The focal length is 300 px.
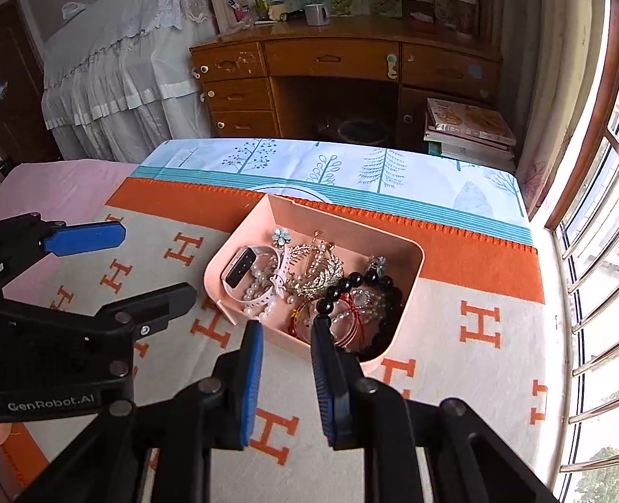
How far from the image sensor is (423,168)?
15.45 inches

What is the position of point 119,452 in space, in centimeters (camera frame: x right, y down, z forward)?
(-4.3, 4.7, 4.6)

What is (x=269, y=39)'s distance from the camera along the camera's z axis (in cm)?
85.1

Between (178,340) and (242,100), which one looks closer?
(178,340)

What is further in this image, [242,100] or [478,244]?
[242,100]

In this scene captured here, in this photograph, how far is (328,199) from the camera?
0.37 m

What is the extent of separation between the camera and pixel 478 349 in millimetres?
232

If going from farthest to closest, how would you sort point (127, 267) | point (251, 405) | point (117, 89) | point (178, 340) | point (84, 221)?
point (117, 89), point (84, 221), point (127, 267), point (178, 340), point (251, 405)

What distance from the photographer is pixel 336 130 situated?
1.24 m

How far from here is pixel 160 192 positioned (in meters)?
0.42

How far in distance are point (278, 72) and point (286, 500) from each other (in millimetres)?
1177

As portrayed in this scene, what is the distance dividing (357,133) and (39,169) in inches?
59.98

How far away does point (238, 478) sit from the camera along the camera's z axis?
0.18 metres

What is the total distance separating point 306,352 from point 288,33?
103.9 centimetres

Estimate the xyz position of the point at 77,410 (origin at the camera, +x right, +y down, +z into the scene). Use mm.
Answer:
(-78, 56, 66)

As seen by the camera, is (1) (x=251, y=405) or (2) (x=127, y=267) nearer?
(1) (x=251, y=405)

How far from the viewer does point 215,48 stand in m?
0.92

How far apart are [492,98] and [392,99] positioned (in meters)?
0.44

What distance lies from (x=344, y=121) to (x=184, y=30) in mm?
870

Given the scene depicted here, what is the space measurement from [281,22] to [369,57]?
0.55 meters

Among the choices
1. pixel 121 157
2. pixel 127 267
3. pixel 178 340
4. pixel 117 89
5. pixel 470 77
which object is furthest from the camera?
pixel 121 157

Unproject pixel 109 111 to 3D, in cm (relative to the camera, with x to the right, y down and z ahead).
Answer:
(-103.6, -74.7, 115.8)

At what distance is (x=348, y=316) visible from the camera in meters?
0.26
